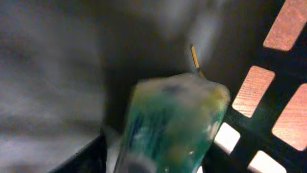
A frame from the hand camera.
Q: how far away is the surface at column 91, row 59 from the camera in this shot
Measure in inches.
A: About 2.9 inches
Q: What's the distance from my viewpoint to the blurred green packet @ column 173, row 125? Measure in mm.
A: About 69 millimeters
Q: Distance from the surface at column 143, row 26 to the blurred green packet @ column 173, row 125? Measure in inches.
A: About 1.9 inches
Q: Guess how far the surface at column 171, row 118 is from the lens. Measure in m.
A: About 0.069 meters
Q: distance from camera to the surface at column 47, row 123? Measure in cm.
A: About 8.0 centimeters
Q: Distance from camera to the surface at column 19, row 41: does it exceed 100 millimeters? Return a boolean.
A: False
